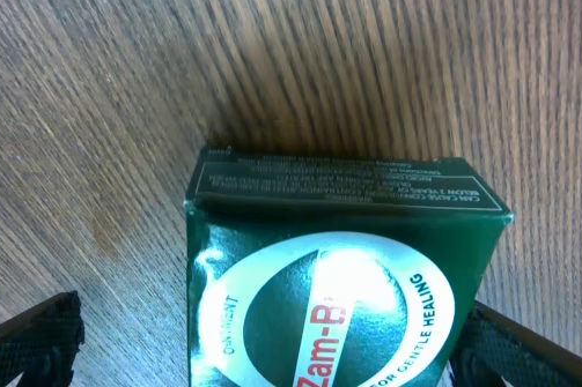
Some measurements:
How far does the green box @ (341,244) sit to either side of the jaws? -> right by 1.5 cm
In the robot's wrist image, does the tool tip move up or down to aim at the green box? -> up
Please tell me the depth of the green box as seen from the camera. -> 7.1 cm
